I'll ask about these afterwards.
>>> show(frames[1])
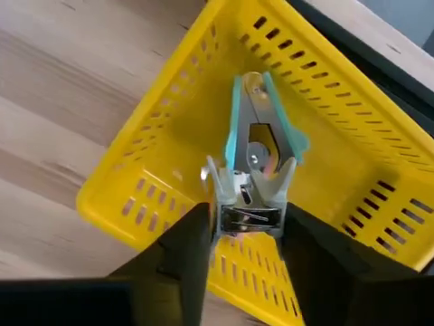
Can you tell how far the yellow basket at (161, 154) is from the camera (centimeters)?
17.1 cm.
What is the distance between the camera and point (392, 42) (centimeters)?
16.8 cm.
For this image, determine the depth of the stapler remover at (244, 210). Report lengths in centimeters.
9.3 cm.
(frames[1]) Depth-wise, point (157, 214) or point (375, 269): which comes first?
Point (375, 269).
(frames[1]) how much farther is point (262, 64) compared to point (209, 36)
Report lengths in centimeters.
4.5 cm.
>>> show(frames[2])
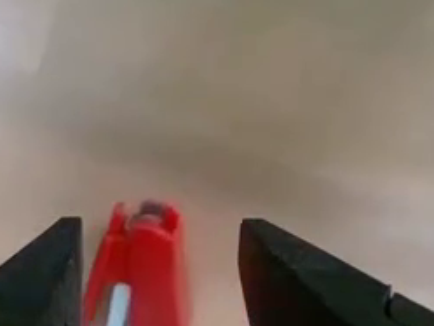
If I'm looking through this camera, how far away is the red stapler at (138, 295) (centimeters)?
12.0 cm.
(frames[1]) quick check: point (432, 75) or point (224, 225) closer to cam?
Point (224, 225).
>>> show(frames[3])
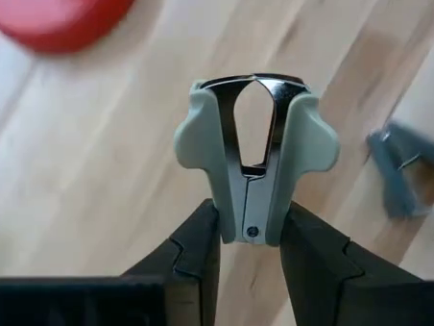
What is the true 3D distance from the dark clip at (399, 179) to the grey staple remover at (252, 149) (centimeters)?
8.9 cm.
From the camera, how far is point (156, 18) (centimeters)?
24.6 cm.
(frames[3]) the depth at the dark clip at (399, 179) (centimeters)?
16.7 cm.
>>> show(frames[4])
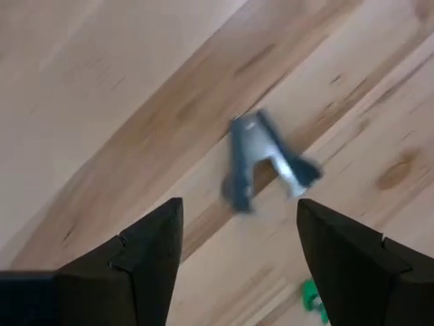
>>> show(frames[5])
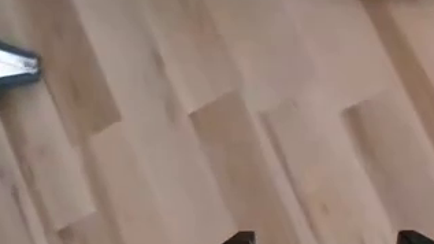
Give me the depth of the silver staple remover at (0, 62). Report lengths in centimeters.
34.1 cm.
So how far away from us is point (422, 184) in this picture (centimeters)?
25.2 cm.
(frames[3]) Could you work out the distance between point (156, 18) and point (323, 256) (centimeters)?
23.4 cm.
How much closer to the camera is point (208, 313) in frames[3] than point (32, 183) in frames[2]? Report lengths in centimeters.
4.7 cm.
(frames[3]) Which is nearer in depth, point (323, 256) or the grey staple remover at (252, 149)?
Point (323, 256).
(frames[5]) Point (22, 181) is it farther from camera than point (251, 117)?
Yes.
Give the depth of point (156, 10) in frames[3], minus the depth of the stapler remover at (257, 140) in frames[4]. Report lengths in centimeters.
9.1 cm.
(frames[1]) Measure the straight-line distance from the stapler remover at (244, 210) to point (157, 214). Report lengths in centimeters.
6.8 cm.
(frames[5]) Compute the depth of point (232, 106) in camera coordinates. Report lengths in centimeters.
29.9 cm.
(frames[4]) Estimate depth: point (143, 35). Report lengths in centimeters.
14.0 cm.
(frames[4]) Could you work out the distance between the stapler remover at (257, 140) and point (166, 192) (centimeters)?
6.0 cm.
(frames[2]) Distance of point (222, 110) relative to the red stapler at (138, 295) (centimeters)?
4.3 cm.
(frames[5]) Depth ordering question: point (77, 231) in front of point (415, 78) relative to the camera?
No.
